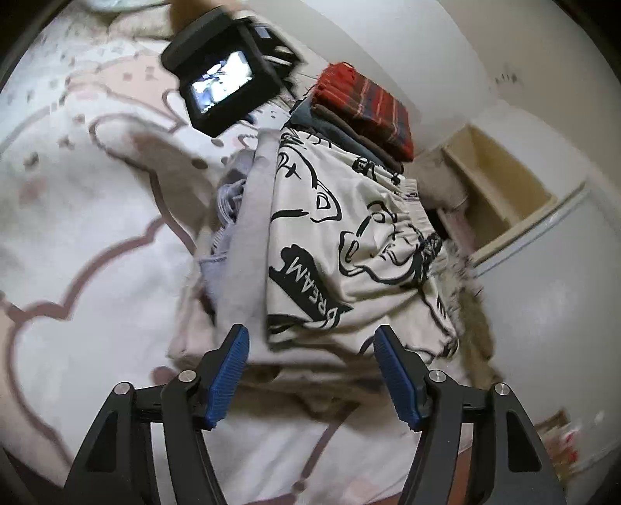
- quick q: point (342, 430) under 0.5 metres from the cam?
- Yes
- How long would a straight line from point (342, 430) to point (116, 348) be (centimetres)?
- Roughly 21.2 centimetres
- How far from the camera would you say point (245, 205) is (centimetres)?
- Roughly 16.0 centimetres
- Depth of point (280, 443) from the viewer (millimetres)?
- Roughly 153 millimetres
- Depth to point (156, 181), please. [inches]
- Roughly 8.6 inches
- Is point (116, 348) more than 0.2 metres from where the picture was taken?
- No
